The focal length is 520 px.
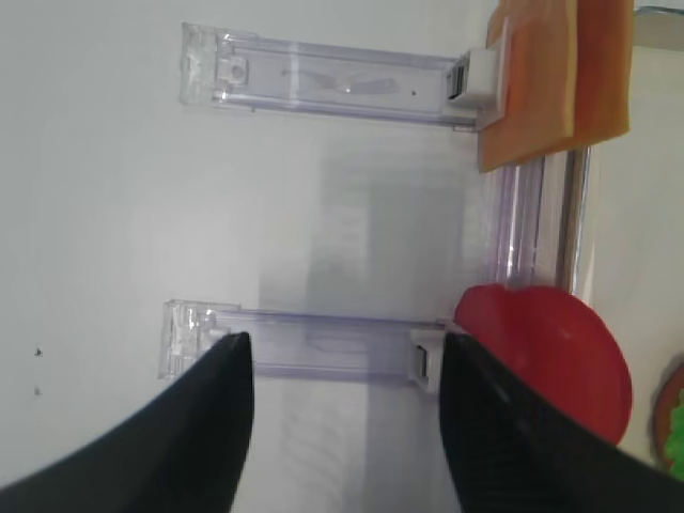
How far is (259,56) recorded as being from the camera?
0.27m

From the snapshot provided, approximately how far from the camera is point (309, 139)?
10.82 inches

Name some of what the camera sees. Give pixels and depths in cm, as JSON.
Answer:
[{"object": "tomato slices", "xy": [550, 357], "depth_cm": 21.8}]

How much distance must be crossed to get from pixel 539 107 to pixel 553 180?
0.07 meters

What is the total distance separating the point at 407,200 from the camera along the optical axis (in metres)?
0.28

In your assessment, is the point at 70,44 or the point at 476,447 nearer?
the point at 476,447

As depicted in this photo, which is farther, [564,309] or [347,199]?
[347,199]

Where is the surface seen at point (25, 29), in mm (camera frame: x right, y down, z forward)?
(-159, -102, 264)

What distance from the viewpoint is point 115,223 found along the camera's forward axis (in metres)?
0.27

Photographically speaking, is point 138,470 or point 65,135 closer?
point 138,470

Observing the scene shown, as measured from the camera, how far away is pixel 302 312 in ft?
0.90

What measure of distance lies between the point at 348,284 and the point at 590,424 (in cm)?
12.6

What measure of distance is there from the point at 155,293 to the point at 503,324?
6.73 inches

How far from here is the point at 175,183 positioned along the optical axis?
0.886ft

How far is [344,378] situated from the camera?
0.28 meters

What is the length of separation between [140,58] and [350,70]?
107 mm

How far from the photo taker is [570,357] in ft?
0.71

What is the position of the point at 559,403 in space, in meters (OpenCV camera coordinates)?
(0.087, 0.069, 0.212)
